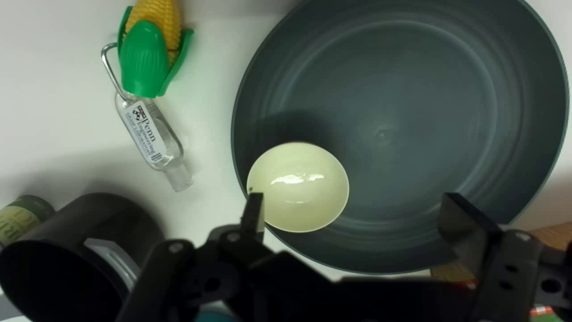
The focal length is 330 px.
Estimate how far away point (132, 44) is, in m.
0.226
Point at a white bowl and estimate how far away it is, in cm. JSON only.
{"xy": [298, 187], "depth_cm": 27.1}
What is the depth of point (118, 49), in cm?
23.9
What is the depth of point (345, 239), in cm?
32.1
